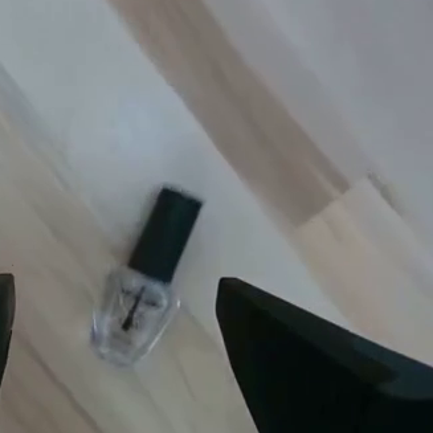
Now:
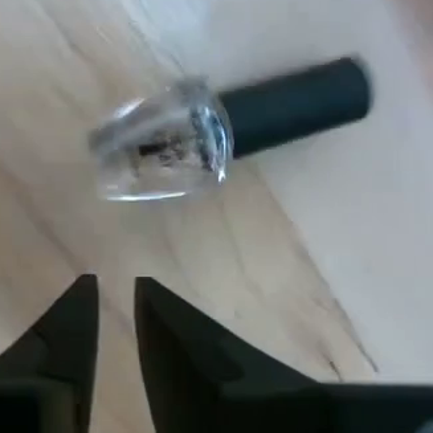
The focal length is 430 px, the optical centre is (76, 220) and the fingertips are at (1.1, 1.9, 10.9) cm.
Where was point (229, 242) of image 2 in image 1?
[183, 381]
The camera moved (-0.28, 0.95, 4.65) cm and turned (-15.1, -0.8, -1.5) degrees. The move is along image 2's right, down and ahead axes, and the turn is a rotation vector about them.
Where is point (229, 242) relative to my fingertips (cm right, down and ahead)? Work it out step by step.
Same point in image 1: (183, 381)
Lens distortion: small
Corrected for the turn = (183, 381) rotated by (15.1, 0.8, 1.5) degrees = (180, 264)
Parallax in x = 180 - 229 = -49 px
Pixels from centre = 180 - 76 = 104 px
Depth = (focal length * move right - pixels from centre * move ahead) / parallax = (430 * (-0.28) - 104 * 4.65) / (-49) = (-120.4 - 483.6) / (-49) = -604 / (-49) = 12.3 cm
Right of the camera = (x - centre x) * depth / focal length = (229 - 76) * 12.3 / 430 = 4.4 cm
Down from the camera = (y - centre y) * depth / focal length = (242 - 220) * 12.3 / 430 = 0.6 cm
From the fingertips = (right, down, depth) - fingertips = (4.4, 0.6, 12.3) - (1.1, 1.9, 10.9) = (3.3, -1.3, 1.4) cm
Would closing now pinch that exact spot? no
